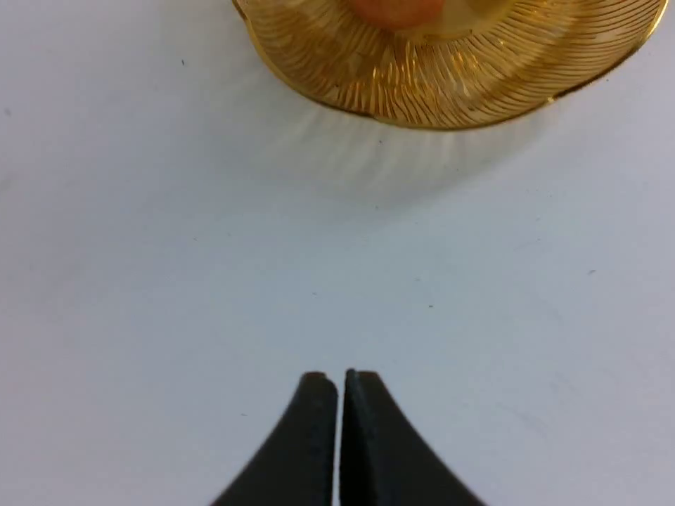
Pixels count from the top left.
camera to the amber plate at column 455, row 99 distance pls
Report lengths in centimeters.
About 34.6 centimetres from the camera.
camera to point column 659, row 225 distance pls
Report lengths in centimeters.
About 35.3 centimetres from the camera.
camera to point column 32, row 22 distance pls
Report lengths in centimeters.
About 40.6 centimetres from the camera.
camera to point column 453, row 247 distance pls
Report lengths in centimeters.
About 35.8 centimetres from the camera.
